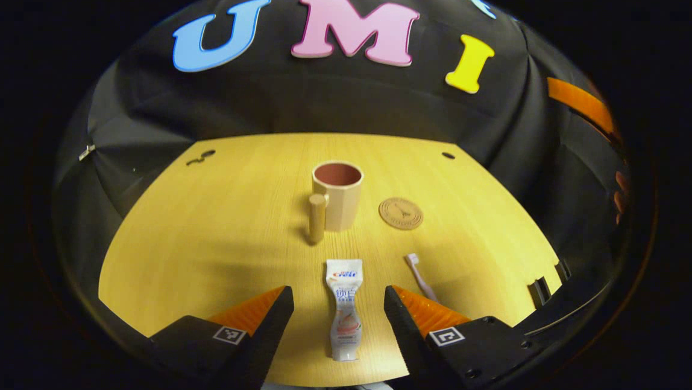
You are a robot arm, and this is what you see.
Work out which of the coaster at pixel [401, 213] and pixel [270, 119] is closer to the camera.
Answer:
The closer one is the coaster at pixel [401, 213].
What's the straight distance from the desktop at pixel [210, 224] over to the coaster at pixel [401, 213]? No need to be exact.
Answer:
About 368 mm, straight-line.
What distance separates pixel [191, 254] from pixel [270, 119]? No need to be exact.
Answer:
Straight line: 522 mm.
